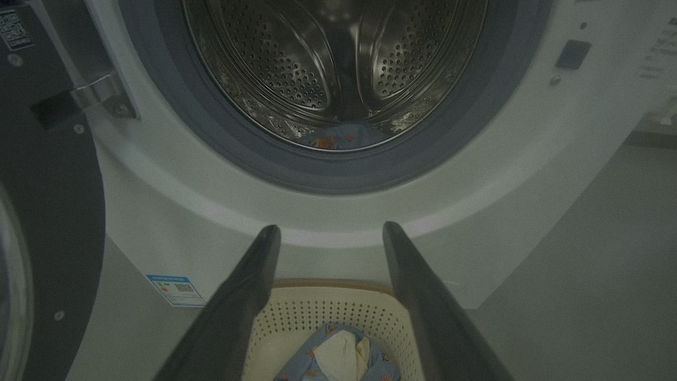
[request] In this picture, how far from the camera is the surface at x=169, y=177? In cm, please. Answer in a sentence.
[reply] I'd say 27.1 centimetres.
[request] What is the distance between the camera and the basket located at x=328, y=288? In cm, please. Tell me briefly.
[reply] Looks like 38.9 centimetres.
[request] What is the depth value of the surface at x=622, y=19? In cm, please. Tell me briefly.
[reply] Estimated at 17.9 centimetres.
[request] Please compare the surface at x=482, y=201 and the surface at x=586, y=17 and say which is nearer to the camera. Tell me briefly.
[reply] Looks like the surface at x=586, y=17.
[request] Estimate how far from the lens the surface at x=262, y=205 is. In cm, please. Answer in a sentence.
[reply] Its depth is about 30.8 centimetres.
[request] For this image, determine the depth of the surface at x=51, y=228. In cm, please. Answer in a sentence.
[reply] I'd say 17.4 centimetres.
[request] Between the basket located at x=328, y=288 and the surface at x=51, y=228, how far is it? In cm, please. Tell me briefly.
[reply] Approximately 30.9 centimetres.
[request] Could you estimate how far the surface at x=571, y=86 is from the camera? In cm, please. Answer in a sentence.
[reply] I'd estimate 21.8 centimetres.
